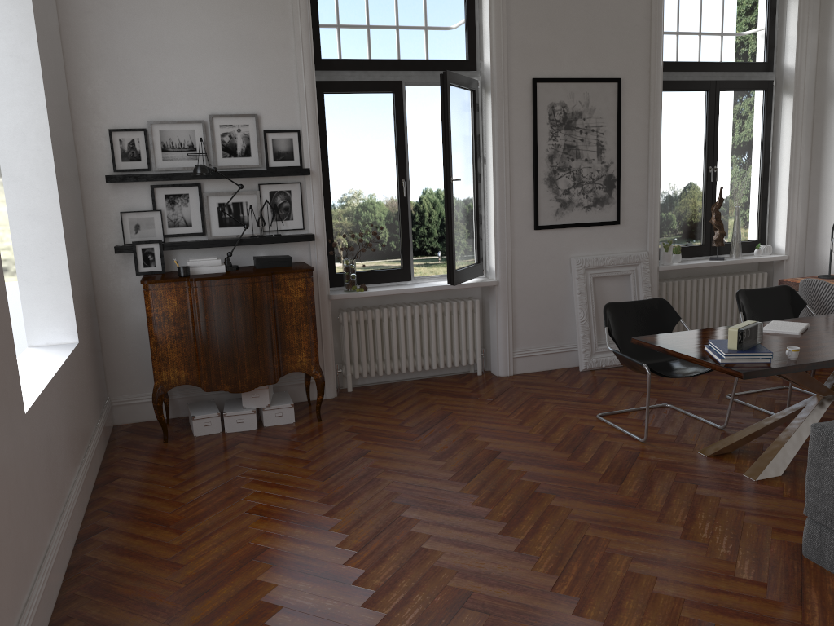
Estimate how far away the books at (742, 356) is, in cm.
409.5
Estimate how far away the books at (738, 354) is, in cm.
408.1
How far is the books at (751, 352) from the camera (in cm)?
407.8
